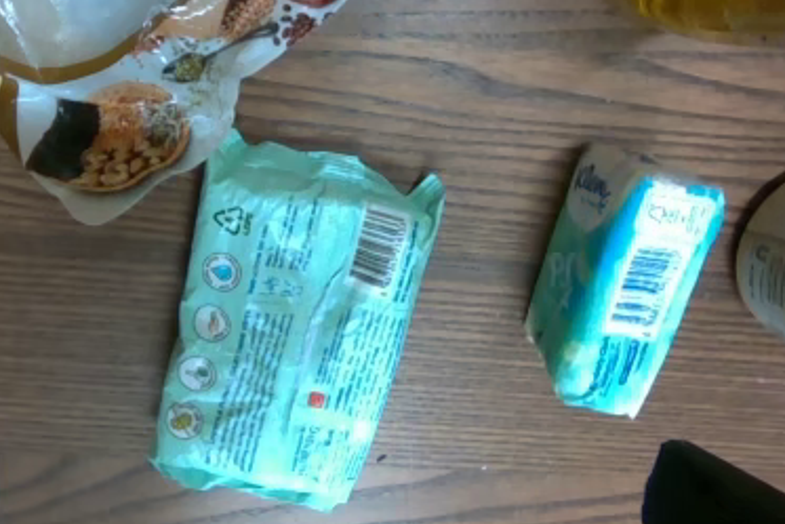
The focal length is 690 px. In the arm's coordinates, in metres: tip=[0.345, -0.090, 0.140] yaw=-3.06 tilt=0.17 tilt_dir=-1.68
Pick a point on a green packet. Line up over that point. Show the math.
Green packet: at (314, 238)
Where the gripper would land: (298, 222)
Gap right in the image ≈ 0.004 m
Gap up in the image ≈ -0.006 m
Image right, in the arm's axes = (cos(yaw), sin(yaw)) = (cos(-3.06), sin(-3.06)) = (-0.997, -0.082)
Image up, in the arm's axes = (-sin(yaw), cos(yaw)) = (0.082, -0.997)
Move = gap right × image right + gap up × image up = 0.004 × (-0.997, -0.082) + (-0.006) × (0.082, -0.997) = (-0.004, 0.006) m
Target = tip + move = (0.345, -0.090) + (-0.004, 0.006) = (0.341, -0.084) m
Length of the move = √((-0.004)² + 0.006²) = 0.007 m
Already lined up (within 0.02 m)? 0.007 < 0.02, so yes
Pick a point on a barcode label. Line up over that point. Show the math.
Barcode label: at (384, 234)
Where the gripper would land: (298, 222)
Gap right in the image ≈ 0.027 m
Gap up in the image ≈ -0.004 m
Image right, in the arm's axes = (cos(yaw), sin(yaw)) = (cos(-3.06), sin(-3.06)) = (-0.997, -0.082)
Image up, in the arm's axes = (-sin(yaw), cos(yaw)) = (0.082, -0.997)
Move = gap right × image right + gap up × image up = 0.027 × (-0.997, -0.082) + (-0.004) × (0.082, -0.997) = (-0.027, 0.002) m
Target = tip + move = (0.345, -0.090) + (-0.027, 0.002) = (0.318, -0.088) m
Length of the move = √((-0.027)² + 0.002²) = 0.027 m
Already lined up (within 0.02 m)? 0.027 ≥ 0.02, so no
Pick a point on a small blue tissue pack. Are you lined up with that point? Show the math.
Small blue tissue pack: at (640, 215)
Where the gripper would land: (298, 222)
Gap right in the image ≈ 0.093 m
Gap up in the image ≈ 0.010 m
Image right, in the arm's axes = (cos(yaw), sin(yaw)) = (cos(-3.06), sin(-3.06)) = (-0.997, -0.082)
Image up, in the arm's axes = (-sin(yaw), cos(yaw)) = (0.082, -0.997)
Move = gap right × image right + gap up × image up = 0.093 × (-0.997, -0.082) + 0.010 × (0.082, -0.997) = (-0.092, -0.018) m
Target = tip + move = (0.345, -0.090) + (-0.092, -0.018) = (0.253, -0.108) m
Length of the move = √((-0.092)² + (-0.018)²) = 0.094 m
Lined up (within 0.02 m)? 0.094 ≥ 0.02, so no
